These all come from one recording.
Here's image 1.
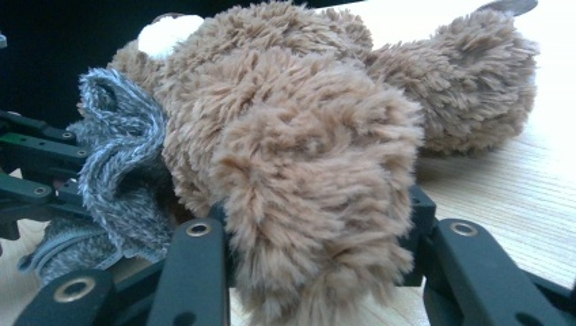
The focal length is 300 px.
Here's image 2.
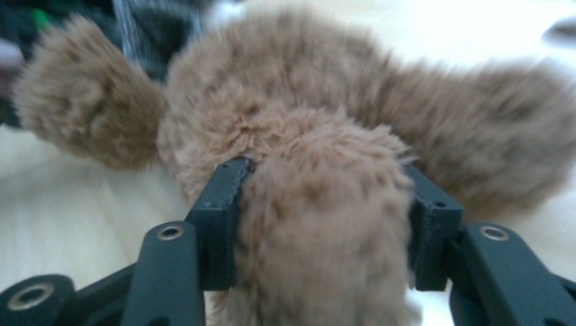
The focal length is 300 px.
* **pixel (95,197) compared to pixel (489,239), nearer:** pixel (489,239)
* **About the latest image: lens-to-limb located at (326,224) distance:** 7 cm
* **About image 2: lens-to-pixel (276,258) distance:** 7 cm
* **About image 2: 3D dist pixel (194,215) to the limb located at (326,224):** 3 cm
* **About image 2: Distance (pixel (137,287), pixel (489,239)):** 7 cm
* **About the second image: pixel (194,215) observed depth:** 7 cm
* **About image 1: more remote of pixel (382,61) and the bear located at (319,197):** pixel (382,61)
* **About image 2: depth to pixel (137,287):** 5 cm
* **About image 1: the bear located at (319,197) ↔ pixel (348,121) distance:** 2 cm
